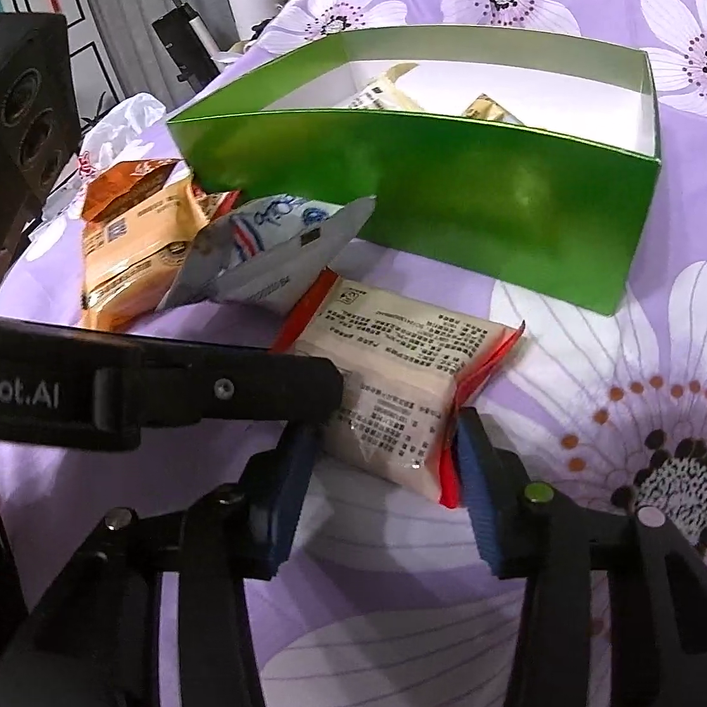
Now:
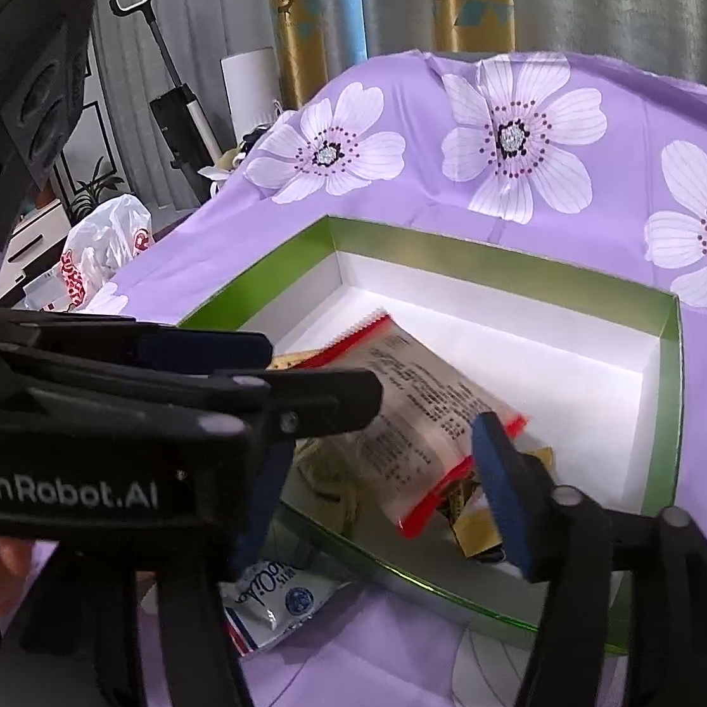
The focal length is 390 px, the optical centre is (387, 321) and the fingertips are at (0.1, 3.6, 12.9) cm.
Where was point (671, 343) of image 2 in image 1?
[648, 96]
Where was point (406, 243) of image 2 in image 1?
[410, 41]
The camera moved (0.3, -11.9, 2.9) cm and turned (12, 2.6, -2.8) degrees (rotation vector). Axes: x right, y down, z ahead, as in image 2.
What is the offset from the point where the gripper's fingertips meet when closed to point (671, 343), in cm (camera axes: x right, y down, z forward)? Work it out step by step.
Same point in image 1: (648, 96)
Lens distortion: too large to triangulate
Estimated depth ~ 17.6 cm
Right of the camera ~ 15.9 cm
Down from the camera ~ 1.2 cm
Offset = (right, down, depth) - fingertips = (15.9, 1.2, 17.6) - (0.1, 3.6, 12.9) = (15.8, -2.4, 4.7) cm
If I closed now, would that point be between the fingertips? no
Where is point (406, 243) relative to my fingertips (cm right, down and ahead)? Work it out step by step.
Same point in image 1: (410, 41)
Lens distortion: too large to triangulate
Estimated depth ~ 28.1 cm
Right of the camera = (x - centre x) * depth / focal length = (406 - 387) * 28.1 / 390 = 1.4 cm
Down from the camera = (y - centre y) * depth / focal length = (243 - 321) * 28.1 / 390 = -5.6 cm
Offset = (right, down, depth) - fingertips = (1.4, -5.6, 28.1) - (0.1, 3.6, 12.9) = (1.3, -9.2, 15.2) cm
If I closed now, would that point be between the fingertips? no
